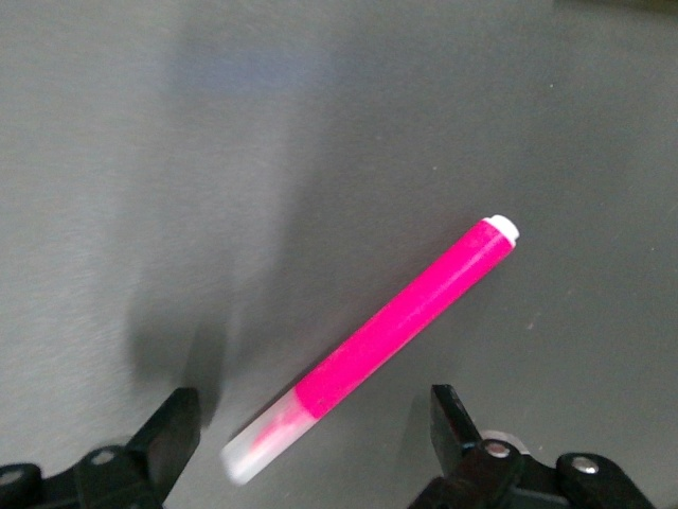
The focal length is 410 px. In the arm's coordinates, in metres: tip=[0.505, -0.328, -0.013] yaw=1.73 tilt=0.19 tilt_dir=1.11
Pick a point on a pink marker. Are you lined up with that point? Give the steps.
Pink marker: pixel (392, 328)
Going straight down, the gripper lands at: (316, 414)
Offset right in the image ≈ 0.027 m
Offset up in the image ≈ 0.040 m
Image right, in the arm's axes = (cos(yaw), sin(yaw)) = (cos(1.73), sin(1.73)) = (-0.159, 0.987)
Image up, in the arm's axes = (-sin(yaw), cos(yaw)) = (-0.987, -0.159)
Move = offset right × image right + offset up × image up = 0.027 × (-0.159, 0.987) + 0.040 × (-0.987, -0.159) = (-0.044, 0.020) m
Target = tip + move = (0.505, -0.328) + (-0.044, 0.020) = (0.461, -0.308) m
Distance to move = √((-0.044)² + 0.020²) = 0.048 m
Lined up (within 0.02 m)? 0.048 ≥ 0.02, so no
